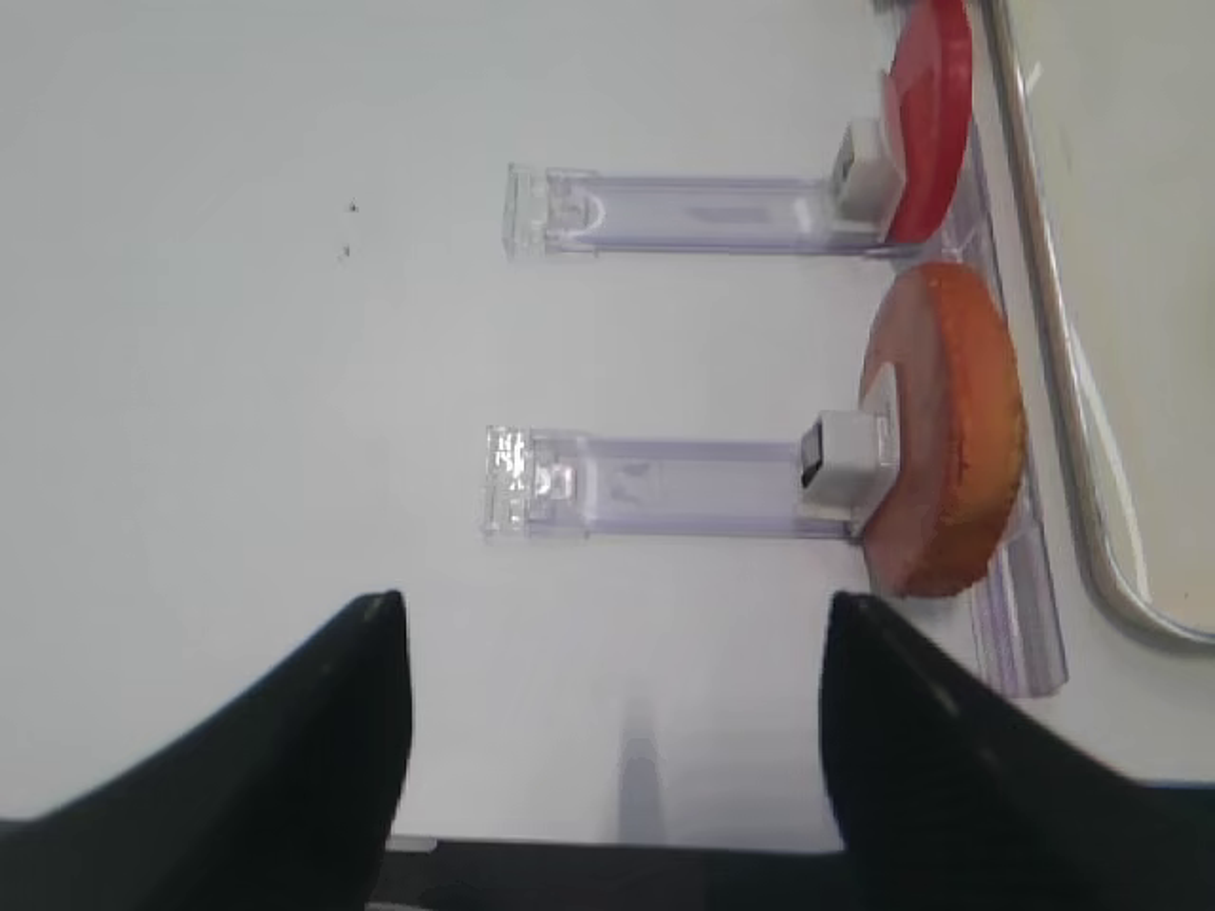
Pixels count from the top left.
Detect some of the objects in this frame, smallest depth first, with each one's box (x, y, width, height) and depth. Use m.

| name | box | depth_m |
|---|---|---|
| orange round disc | [860, 264, 165, 332] | 0.232 |
| white plastic block | [801, 364, 99, 173] | 0.279 |
| clear plastic rail | [917, 127, 152, 570] | 0.300 |
| red round disc | [887, 0, 85, 243] | 0.307 |
| clear plastic rail | [484, 427, 363, 112] | 0.324 |
| white plastic block | [830, 74, 76, 161] | 0.333 |
| metal-rimmed tray | [981, 0, 234, 645] | 0.364 |
| clear plastic rail | [503, 165, 387, 93] | 0.371 |

